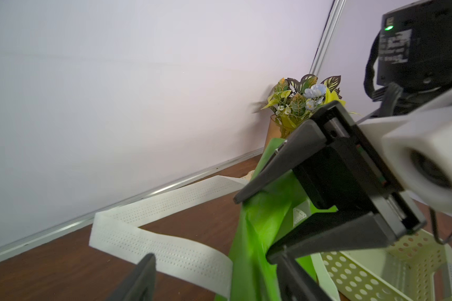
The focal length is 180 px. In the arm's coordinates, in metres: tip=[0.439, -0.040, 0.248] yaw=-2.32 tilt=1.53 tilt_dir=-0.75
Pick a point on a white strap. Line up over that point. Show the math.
White strap: at (182, 266)
Where the gripper would land: (211, 284)
Gap right in the image ~ -0.019 m
Gap up in the image ~ 0.009 m
Image right, in the arm's axes = (cos(yaw), sin(yaw)) = (cos(-2.32), sin(-2.32)) = (-0.681, -0.732)
Image up, in the arm's axes = (-sin(yaw), cos(yaw)) = (0.732, -0.681)
Move = gap right * image right + gap up * image up = -0.019 * (-0.681, -0.732) + 0.009 * (0.732, -0.681) = (0.020, 0.008) m
Goal = tip + move = (0.439, -0.040) + (0.020, 0.008) = (0.459, -0.032) m
Distance to move = sqrt(0.020**2 + 0.008**2) = 0.022 m
Lined up already (within 0.02 m)? 0.022 >= 0.02, so no
